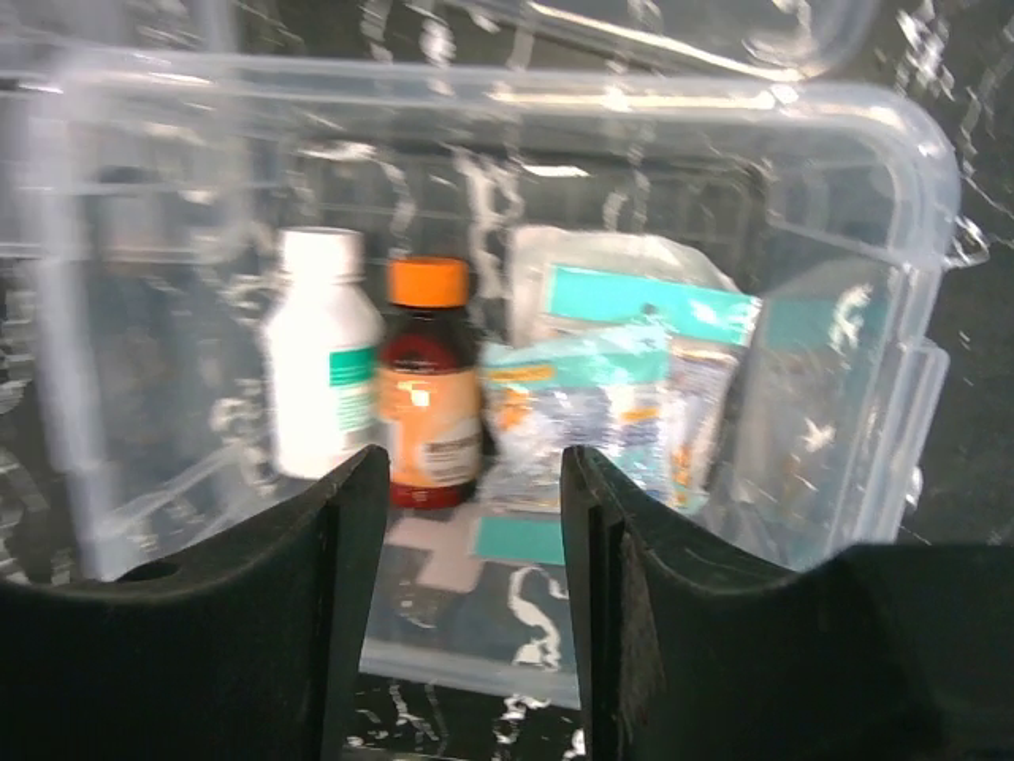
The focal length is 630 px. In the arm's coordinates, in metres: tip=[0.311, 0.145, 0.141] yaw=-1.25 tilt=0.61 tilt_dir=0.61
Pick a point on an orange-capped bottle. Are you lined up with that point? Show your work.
Orange-capped bottle: pixel (428, 405)
Going straight down, the gripper lands at: (526, 363)
Offset right in the image ≈ -0.036 m
Offset up in the image ≈ -0.017 m
Image right, in the arm's axes = (cos(yaw), sin(yaw)) = (cos(-1.25), sin(-1.25)) = (0.315, -0.949)
Image up, in the arm's axes = (-sin(yaw), cos(yaw)) = (0.949, 0.315)
Move = offset right × image right + offset up × image up = -0.036 × (0.315, -0.949) + (-0.017) × (0.949, 0.315) = (-0.027, 0.029) m
Target = tip + move = (0.311, 0.145) + (-0.027, 0.029) = (0.284, 0.174) m
Length of the move = √((-0.027)² + 0.029²) = 0.040 m
Lined up (within 0.02 m)? 0.040 ≥ 0.02, so no
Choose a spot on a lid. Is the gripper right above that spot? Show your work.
Lid: pixel (428, 281)
Going straight down, the gripper lands at: (526, 363)
Offset right in the image ≈ -0.038 m
Offset up in the image ≈ 0.028 m
Image right, in the arm's axes = (cos(yaw), sin(yaw)) = (cos(-1.25), sin(-1.25)) = (0.315, -0.949)
Image up, in the arm's axes = (-sin(yaw), cos(yaw)) = (0.949, 0.315)
Move = offset right × image right + offset up × image up = -0.038 × (0.315, -0.949) + 0.028 × (0.949, 0.315) = (0.015, 0.045) m
Target = tip + move = (0.311, 0.145) + (0.015, 0.045) = (0.326, 0.190) m
Length of the move = √(0.015² + 0.045²) = 0.047 m
Lined up (within 0.02 m)? 0.047 ≥ 0.02, so no
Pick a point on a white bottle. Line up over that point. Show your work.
White bottle: pixel (325, 328)
Going straight down, the gripper lands at: (526, 363)
Offset right in the image ≈ -0.079 m
Offset up in the image ≈ 0.009 m
Image right, in the arm's axes = (cos(yaw), sin(yaw)) = (cos(-1.25), sin(-1.25)) = (0.315, -0.949)
Image up, in the arm's axes = (-sin(yaw), cos(yaw)) = (0.949, 0.315)
Move = offset right × image right + offset up × image up = -0.079 × (0.315, -0.949) + 0.009 × (0.949, 0.315) = (-0.016, 0.078) m
Target = tip + move = (0.311, 0.145) + (-0.016, 0.078) = (0.295, 0.223) m
Length of the move = √((-0.016)² + 0.078²) = 0.080 m
Lined up to begin with (within 0.02 m)? 0.080 ≥ 0.02, so no
